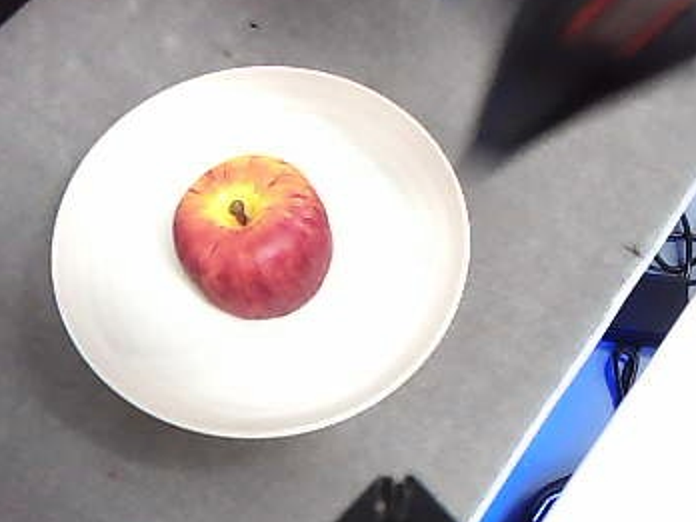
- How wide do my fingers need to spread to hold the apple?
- Around 6.7 centimeters, I'd say.
